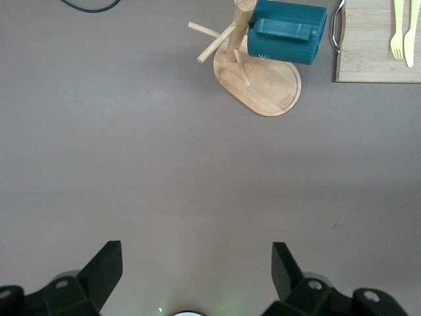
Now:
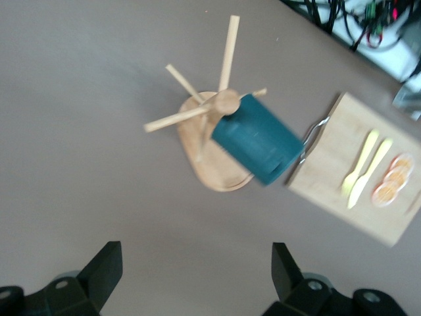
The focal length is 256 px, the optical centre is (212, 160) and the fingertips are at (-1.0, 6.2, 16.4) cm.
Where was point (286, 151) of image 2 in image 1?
[311, 20]
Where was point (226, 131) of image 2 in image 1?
[257, 31]
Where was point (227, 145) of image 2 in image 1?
[262, 47]
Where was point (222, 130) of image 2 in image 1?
[253, 35]
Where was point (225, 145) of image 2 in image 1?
[261, 48]
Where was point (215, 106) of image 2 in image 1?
[238, 11]
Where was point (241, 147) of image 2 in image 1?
[274, 33]
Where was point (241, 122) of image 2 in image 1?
[266, 17]
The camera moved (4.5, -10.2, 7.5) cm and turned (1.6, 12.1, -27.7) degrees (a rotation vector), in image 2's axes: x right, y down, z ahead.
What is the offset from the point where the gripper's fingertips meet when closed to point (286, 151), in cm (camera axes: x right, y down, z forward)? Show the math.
In image 1: (311, 20)
Lens distortion: small
With the camera's turn undone = (311, 20) rotated by (-1.6, -12.1, 27.7) degrees = (300, 83)
Shift in y = 83 - 151 = -68 px
Pixels from centre = 83 - 160 = -77 px
Depth = (focal length * move down - pixels from centre * move ahead) / shift = (256 * (-10.2) - (-77) * 7.5) / (-68) = (-2611.2 - (-577.5)) / (-68) = -2033.7 / (-68) = 29.9 cm
Right of the camera = (x - centre x) * depth / focal length = (286 - 212) * 29.9 / 256 = 8.6 cm
Down from the camera = (y - centre y) * depth / focal length = (151 - 160) * 29.9 / 256 = -1.1 cm
From the fingertips = (right, down, depth) - fingertips = (8.6, -1.1, 29.9) - (-1.0, 6.2, 16.4) = (9.6, -7.3, 13.5) cm
Between the fingers? no
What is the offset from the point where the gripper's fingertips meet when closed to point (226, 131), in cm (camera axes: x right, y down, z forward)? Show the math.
In image 1: (257, 31)
Lens distortion: small
With the camera's turn undone = (257, 31) rotated by (-1.6, -12.1, 27.7) degrees = (255, 66)
Shift in y = 66 - 131 = -65 px
Pixels from centre = 66 - 160 = -94 px
Depth = (focal length * move down - pixels from centre * move ahead) / shift = (256 * (-10.2) - (-94) * 7.5) / (-65) = (-2611.2 - (-705)) / (-65) = -1906.2 / (-65) = 29.3 cm
Right of the camera = (x - centre x) * depth / focal length = (226 - 212) * 29.3 / 256 = 1.6 cm
Down from the camera = (y - centre y) * depth / focal length = (131 - 160) * 29.3 / 256 = -3.3 cm
From the fingertips = (right, down, depth) - fingertips = (1.6, -3.3, 29.3) - (-1.0, 6.2, 16.4) = (2.6, -9.5, 12.9) cm
Between the fingers? no
